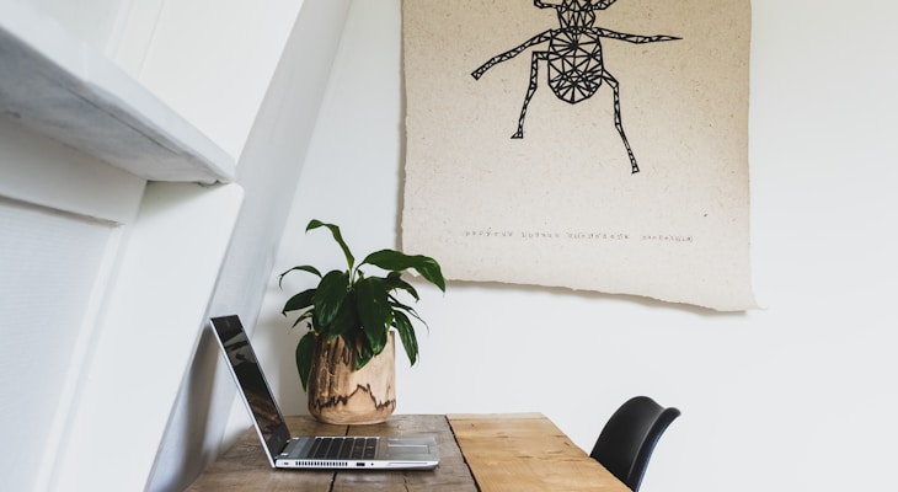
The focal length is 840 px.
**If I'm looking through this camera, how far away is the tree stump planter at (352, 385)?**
1.48 metres

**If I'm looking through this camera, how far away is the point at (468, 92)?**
1.86 metres

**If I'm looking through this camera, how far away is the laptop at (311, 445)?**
1.29 metres

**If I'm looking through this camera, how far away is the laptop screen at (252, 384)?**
1.22 metres

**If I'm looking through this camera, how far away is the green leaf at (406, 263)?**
1.53 metres

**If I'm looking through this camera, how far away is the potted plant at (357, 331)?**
1.48 metres

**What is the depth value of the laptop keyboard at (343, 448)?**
1.27 metres

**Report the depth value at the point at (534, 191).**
1.85 metres

